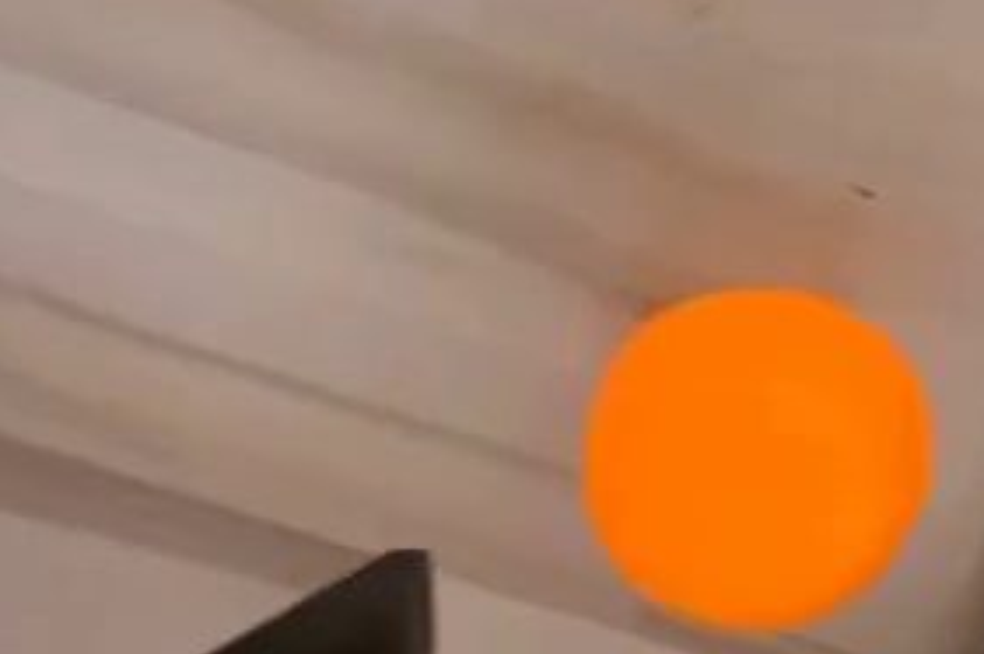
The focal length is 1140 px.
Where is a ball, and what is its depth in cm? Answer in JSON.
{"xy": [761, 456], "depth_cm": 16.2}
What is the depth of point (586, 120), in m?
0.19
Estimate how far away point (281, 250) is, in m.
0.19
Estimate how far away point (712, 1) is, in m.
0.18
